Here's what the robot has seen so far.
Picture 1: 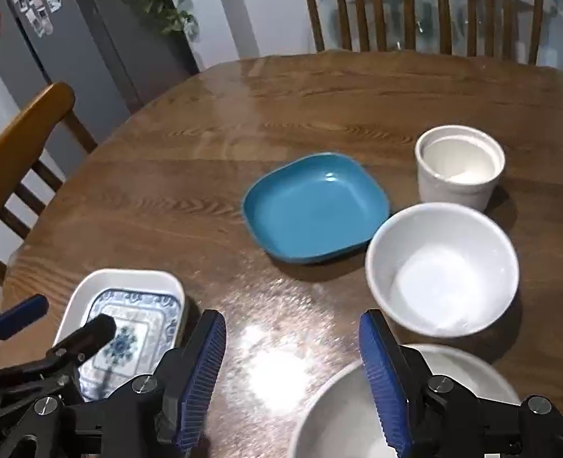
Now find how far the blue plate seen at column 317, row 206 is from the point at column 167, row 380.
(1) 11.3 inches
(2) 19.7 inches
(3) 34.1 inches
(1) 11.3 inches
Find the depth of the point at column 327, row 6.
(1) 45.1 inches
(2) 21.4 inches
(1) 45.1 inches
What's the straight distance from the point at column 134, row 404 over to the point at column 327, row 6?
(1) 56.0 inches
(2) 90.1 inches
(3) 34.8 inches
(1) 56.0 inches
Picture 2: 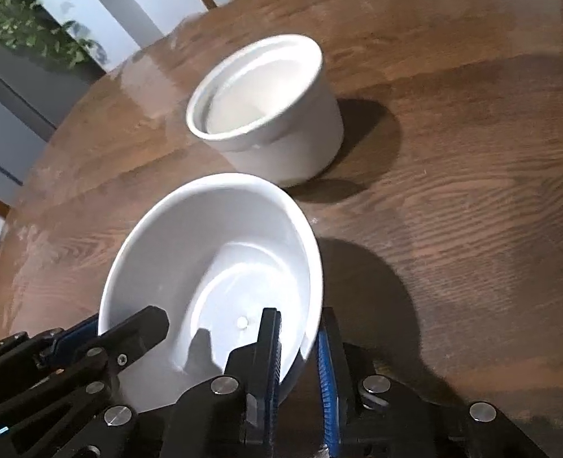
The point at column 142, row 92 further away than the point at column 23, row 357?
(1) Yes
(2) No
(1) Yes
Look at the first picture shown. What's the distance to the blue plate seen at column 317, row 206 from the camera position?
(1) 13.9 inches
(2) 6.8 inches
(1) 13.9 inches
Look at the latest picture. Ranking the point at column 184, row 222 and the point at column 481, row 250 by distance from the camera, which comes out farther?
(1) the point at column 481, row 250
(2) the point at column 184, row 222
(2) the point at column 184, row 222
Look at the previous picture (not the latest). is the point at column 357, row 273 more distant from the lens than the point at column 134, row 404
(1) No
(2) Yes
(2) Yes
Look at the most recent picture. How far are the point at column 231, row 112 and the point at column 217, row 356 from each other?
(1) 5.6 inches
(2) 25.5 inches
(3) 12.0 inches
(1) 5.6 inches
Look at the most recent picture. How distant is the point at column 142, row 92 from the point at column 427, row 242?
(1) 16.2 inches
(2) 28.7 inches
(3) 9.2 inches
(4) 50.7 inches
(1) 16.2 inches
